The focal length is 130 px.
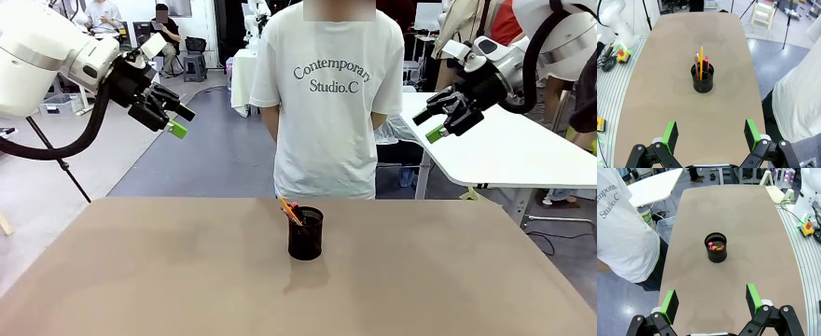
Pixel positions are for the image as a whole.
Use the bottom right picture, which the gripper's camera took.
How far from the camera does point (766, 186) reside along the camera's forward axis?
3.669 feet

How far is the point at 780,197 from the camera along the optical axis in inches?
39.33

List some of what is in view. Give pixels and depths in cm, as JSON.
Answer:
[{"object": "red button", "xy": [807, 226], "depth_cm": 63.0}, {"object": "holder", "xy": [716, 253], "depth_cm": 46.4}]

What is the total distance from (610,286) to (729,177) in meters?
3.243

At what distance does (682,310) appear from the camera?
449 millimetres

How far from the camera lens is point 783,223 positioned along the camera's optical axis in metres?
0.755

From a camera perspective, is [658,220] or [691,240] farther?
[658,220]

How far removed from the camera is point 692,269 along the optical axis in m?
0.530

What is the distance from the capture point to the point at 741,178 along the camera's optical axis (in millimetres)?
2095

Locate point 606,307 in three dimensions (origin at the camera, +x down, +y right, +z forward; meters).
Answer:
(0.848, -1.662, 1.415)

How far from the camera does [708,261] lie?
0.537 metres

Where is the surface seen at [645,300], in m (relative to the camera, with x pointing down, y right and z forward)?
(0.593, -0.847, 1.436)

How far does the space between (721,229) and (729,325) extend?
435mm

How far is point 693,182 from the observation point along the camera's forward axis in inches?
101.93

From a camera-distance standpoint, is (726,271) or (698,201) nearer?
(726,271)

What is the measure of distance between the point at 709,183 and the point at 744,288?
274.9 cm

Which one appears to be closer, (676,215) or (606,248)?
(606,248)

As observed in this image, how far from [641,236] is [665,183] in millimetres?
686
